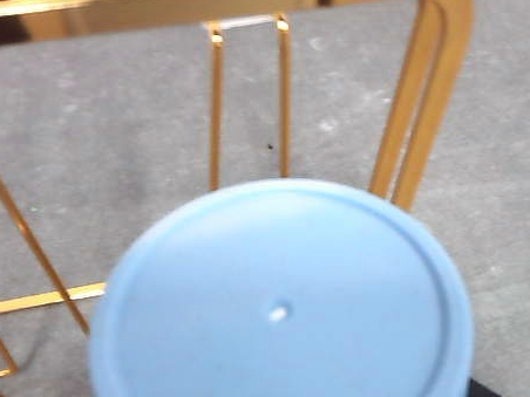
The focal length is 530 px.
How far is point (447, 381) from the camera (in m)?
0.073
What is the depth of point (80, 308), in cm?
24.4
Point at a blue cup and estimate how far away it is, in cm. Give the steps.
Pixel: (280, 346)
Opposite edges: (90, 367), (469, 367)
Size in the image = 469 - 90 = 379 px
True size: about 5.4 cm
Depth = focal length * true size / size in the image = 530 * 5.4 / 379 = 7.6 cm
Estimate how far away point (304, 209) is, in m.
0.094
